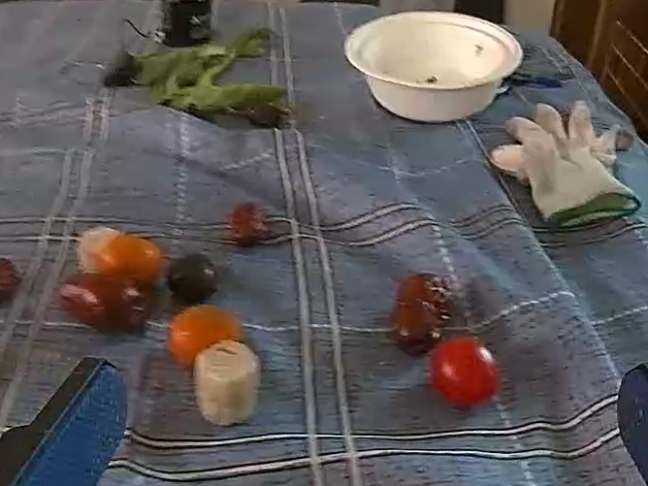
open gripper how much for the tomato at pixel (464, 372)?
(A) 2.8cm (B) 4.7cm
(A) 2.8cm

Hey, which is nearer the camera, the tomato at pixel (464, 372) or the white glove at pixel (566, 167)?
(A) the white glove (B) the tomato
(B) the tomato

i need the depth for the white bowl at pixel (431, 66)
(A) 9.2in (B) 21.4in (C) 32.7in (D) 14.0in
(B) 21.4in

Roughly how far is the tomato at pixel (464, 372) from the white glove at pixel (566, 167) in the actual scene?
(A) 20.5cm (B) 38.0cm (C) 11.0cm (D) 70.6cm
(A) 20.5cm

